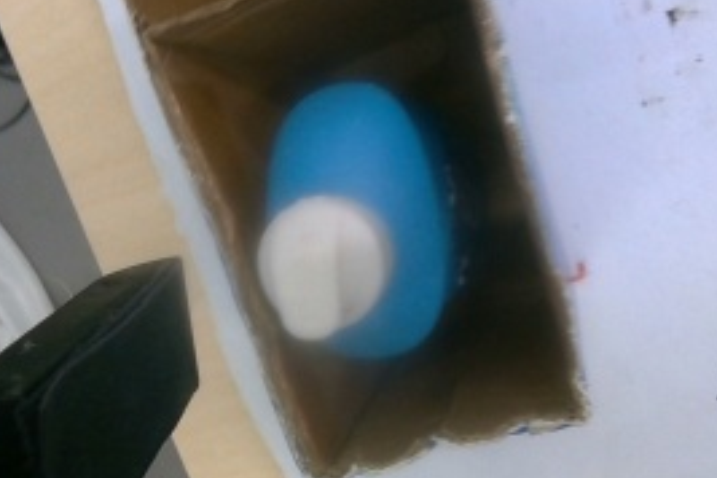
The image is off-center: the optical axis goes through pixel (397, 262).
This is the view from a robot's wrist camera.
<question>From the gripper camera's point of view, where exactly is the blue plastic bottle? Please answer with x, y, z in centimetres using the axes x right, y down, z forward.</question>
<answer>(-0.9, 0.3, 13.5)</answer>
